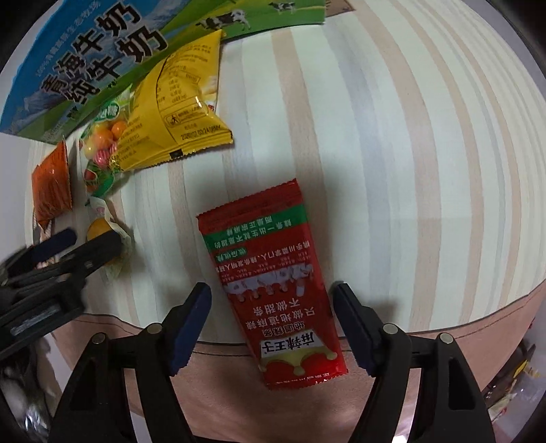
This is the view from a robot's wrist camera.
the red packet at (273,286) depth (from camera): 10.9 cm
desk position in the image: (392,170)
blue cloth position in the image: not in frame
